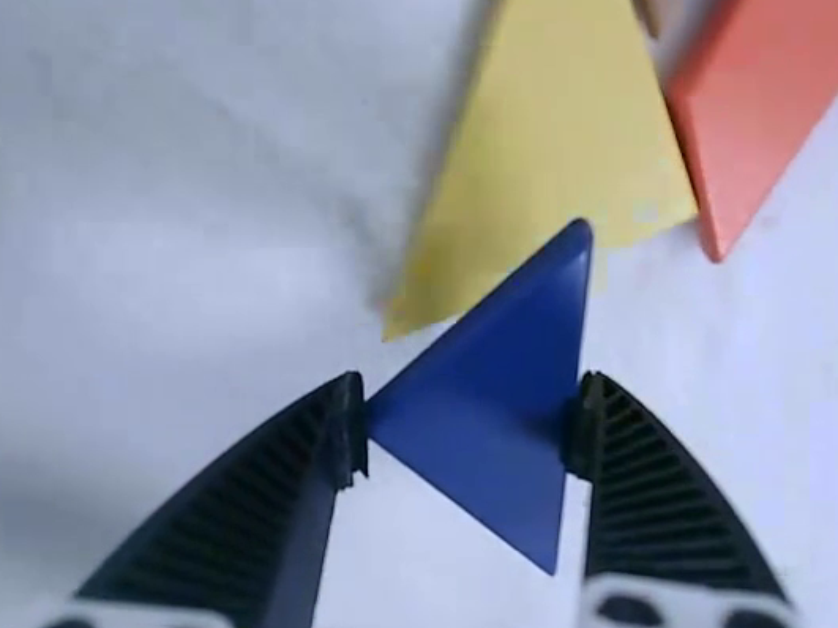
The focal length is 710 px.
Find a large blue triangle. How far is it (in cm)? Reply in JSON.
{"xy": [471, 415], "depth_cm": 12.0}
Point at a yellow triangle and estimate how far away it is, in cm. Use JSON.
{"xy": [561, 139], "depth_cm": 13.5}
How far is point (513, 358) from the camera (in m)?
0.114
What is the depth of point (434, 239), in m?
0.147
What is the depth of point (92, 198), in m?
0.157
